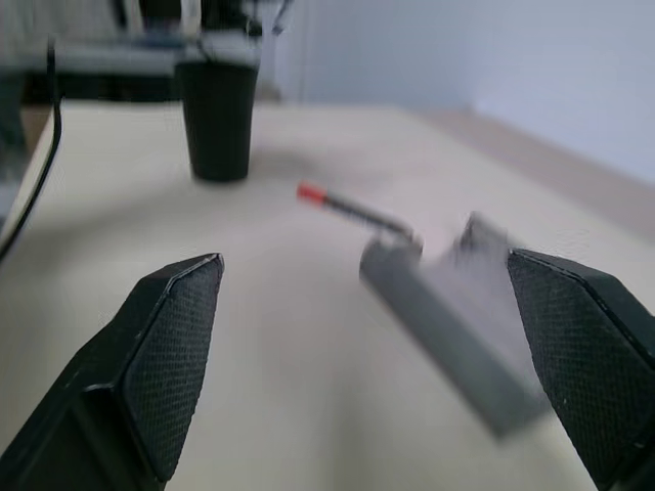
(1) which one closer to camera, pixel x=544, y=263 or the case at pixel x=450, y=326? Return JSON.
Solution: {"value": "pixel x=544, y=263"}
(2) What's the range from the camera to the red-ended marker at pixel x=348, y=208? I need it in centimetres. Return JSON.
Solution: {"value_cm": 38.5}
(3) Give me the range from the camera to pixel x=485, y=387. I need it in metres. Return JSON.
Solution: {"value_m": 0.219}
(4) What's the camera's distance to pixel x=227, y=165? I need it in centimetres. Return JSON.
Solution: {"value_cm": 40.3}
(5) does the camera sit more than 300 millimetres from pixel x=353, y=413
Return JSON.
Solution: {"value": false}
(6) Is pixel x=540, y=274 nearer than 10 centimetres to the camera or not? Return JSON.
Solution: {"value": true}
